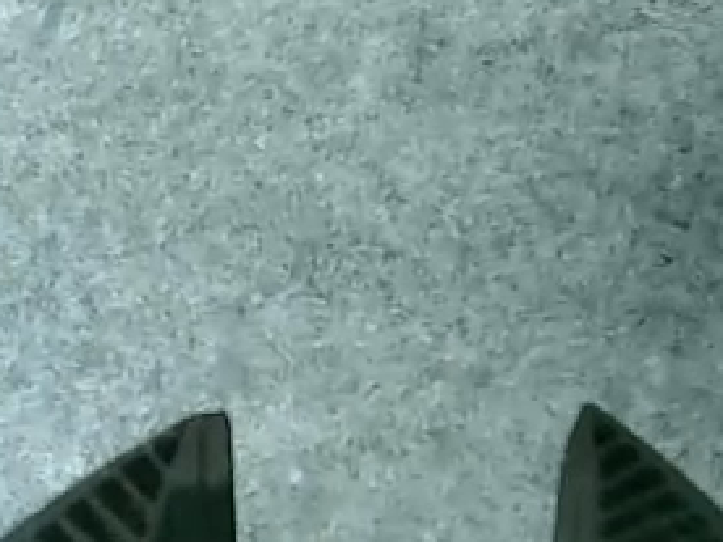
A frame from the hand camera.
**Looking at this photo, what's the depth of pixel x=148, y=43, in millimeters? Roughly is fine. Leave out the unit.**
251

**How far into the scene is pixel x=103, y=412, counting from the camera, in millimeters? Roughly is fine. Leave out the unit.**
249

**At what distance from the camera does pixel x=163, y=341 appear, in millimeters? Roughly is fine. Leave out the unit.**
248

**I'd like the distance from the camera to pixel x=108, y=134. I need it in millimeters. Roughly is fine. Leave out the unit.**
252

